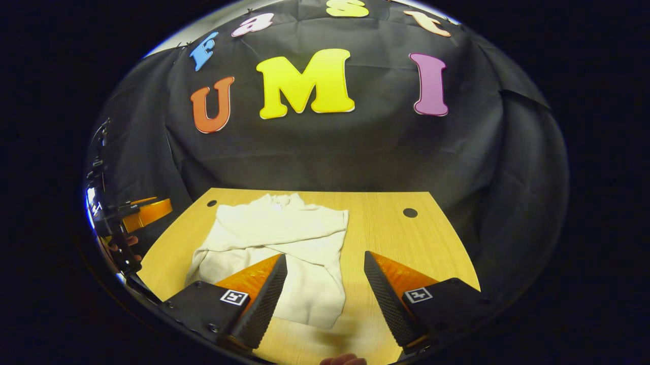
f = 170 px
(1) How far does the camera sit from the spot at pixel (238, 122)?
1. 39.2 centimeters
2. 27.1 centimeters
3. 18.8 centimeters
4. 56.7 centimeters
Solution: 4
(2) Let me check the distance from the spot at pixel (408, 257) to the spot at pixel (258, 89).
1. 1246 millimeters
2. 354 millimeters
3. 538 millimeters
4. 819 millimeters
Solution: 4
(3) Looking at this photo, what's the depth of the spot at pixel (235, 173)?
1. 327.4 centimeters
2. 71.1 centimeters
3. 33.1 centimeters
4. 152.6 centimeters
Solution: 2
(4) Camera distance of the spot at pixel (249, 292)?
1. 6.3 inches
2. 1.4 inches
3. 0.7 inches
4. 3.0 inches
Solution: 4
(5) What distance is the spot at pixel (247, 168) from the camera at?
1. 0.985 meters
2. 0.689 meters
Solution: 2
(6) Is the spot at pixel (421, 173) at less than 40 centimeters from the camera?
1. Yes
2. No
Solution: 2
